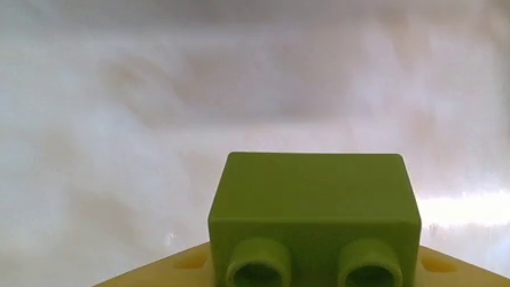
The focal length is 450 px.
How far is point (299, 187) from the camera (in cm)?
7.4
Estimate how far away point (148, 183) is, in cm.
16.9
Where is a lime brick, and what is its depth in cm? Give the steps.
Position in the image: (314, 233)
Edge pixels: (213, 263), (415, 263)
Apparent size = 415 - 213 = 202 px
Physical size: about 3.1 cm
Distance = focal length * physical size / apparent size = 450 * 3.1 / 202 = 6.9 cm
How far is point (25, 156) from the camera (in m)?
0.165
